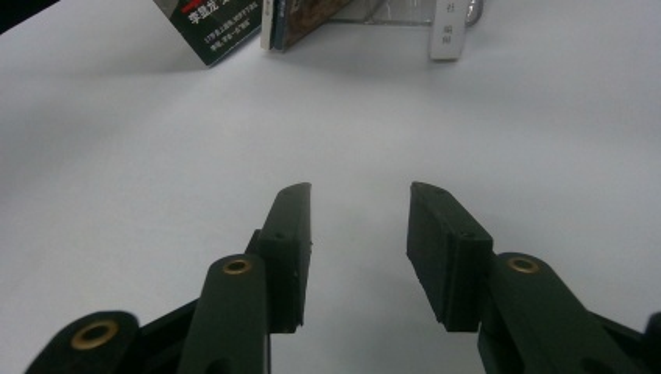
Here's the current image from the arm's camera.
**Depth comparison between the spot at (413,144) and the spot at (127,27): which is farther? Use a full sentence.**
Of the spot at (413,144) and the spot at (127,27), the camera is farther from the spot at (127,27).

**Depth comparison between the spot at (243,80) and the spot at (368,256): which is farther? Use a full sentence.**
Of the spot at (243,80) and the spot at (368,256), the camera is farther from the spot at (243,80).

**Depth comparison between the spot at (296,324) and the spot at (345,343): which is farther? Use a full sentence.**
Of the spot at (296,324) and the spot at (345,343), the camera is farther from the spot at (345,343).

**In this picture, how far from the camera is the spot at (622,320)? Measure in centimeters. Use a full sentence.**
Measured from the camera, the spot at (622,320) is 10.8 cm away.

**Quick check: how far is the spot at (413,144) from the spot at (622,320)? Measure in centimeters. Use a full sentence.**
The distance separating the spot at (413,144) and the spot at (622,320) is roughly 10.5 cm.

